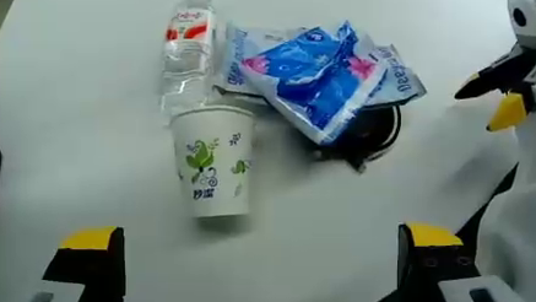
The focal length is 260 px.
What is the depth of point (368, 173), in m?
0.249
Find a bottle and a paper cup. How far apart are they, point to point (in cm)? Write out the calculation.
Bottle: at (187, 75), depth ≈ 22.6 cm
Paper cup: at (211, 135), depth ≈ 18.9 cm
Difference in the image plane ≈ 5.9 cm
Depth difference = 22.6 − 18.9 = 3.7 cm
Straight-line distance = √(difference in the image plane² + depth difference²) = √(5.9² + 3.7²) = 7.0 cm
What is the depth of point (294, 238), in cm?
21.5
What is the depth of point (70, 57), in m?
0.279
